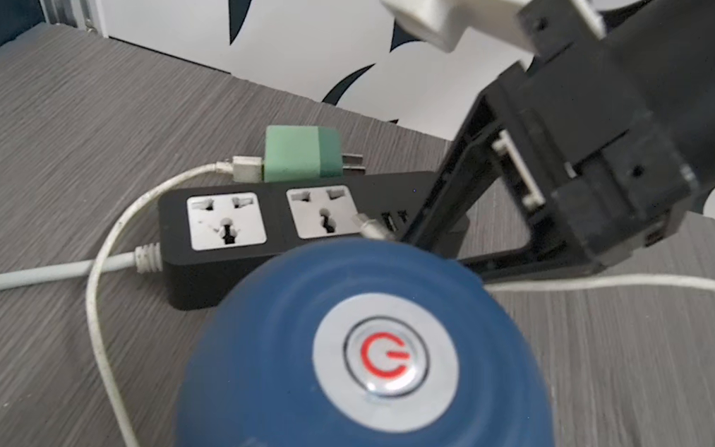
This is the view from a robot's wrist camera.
(1) Of the surface at (316, 159) and the surface at (195, 323), is the latter farther from the camera?
(A) No
(B) Yes
Solution: A
(2) Of the surface at (281, 341) and the surface at (113, 218), is the latter farther from the camera?
(A) Yes
(B) No
Solution: A
(3) Of the surface at (577, 148) and the surface at (387, 310), is the latter farther from the camera?
(A) No
(B) Yes
Solution: A
(4) How far away from the viewer does the surface at (79, 40) sit?
(A) 178 mm
(B) 37 mm
(C) 391 mm
(D) 81 mm
Solution: C
